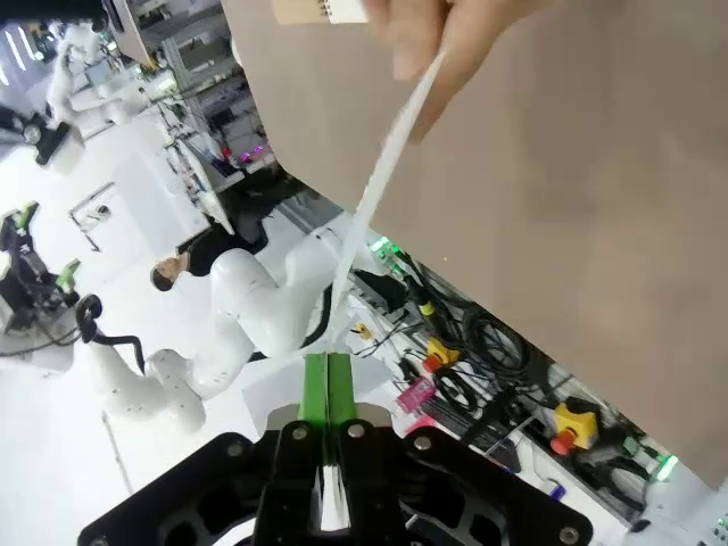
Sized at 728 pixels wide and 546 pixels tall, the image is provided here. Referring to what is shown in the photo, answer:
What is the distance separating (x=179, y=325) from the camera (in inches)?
105.54

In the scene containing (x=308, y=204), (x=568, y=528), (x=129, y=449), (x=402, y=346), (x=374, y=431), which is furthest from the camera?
(x=308, y=204)

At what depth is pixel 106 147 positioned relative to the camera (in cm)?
228.2

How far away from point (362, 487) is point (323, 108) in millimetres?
551

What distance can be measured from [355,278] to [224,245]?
1747 millimetres

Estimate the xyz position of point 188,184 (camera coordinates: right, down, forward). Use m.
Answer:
(-1.144, -0.634, 2.460)

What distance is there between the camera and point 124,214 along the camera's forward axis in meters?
2.416

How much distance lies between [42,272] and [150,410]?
49.5 centimetres

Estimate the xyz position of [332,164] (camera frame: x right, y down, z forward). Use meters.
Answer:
(-0.051, -0.186, 0.631)

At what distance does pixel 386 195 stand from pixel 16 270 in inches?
19.85

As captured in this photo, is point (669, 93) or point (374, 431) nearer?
point (374, 431)

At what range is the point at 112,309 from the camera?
253.5cm

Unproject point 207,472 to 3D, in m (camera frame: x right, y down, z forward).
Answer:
(-0.038, 0.046, 0.088)

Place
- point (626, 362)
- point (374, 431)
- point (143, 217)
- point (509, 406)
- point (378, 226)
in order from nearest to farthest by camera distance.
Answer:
point (374, 431), point (626, 362), point (378, 226), point (509, 406), point (143, 217)

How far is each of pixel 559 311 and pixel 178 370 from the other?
2.707 ft

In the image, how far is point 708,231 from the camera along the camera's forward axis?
0.680 ft

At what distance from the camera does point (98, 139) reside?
226.1 cm

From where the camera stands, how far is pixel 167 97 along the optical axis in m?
1.978

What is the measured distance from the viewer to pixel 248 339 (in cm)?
83.6

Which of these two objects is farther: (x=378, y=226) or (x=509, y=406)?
(x=509, y=406)

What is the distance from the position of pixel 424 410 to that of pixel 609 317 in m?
1.017

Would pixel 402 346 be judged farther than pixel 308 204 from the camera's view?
No

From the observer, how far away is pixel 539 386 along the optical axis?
2.448 ft
